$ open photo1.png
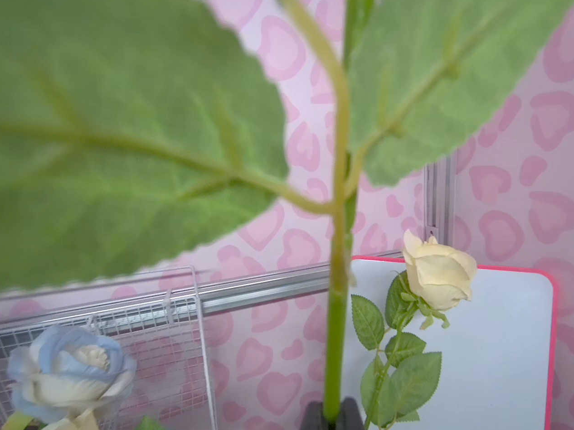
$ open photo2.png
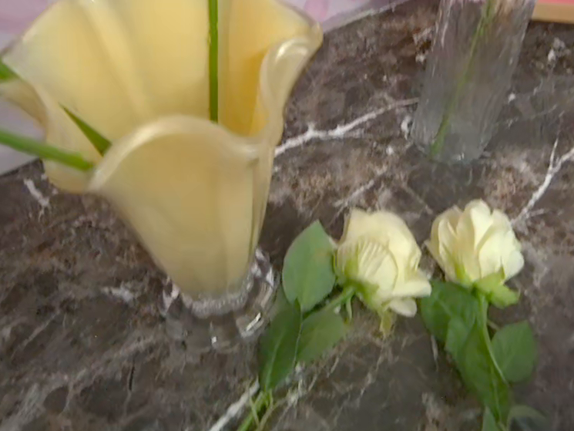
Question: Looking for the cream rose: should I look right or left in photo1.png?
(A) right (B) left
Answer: A

